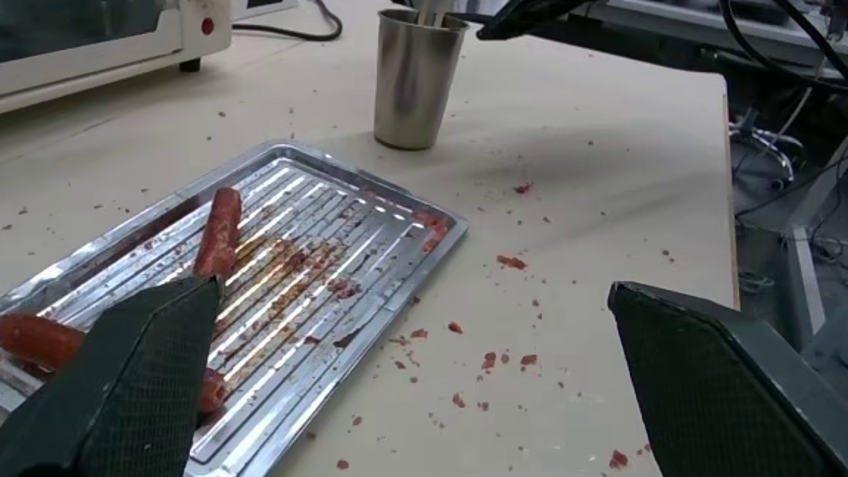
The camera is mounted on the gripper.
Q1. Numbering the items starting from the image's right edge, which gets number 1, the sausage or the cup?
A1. the cup

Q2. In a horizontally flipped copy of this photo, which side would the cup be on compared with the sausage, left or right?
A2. left

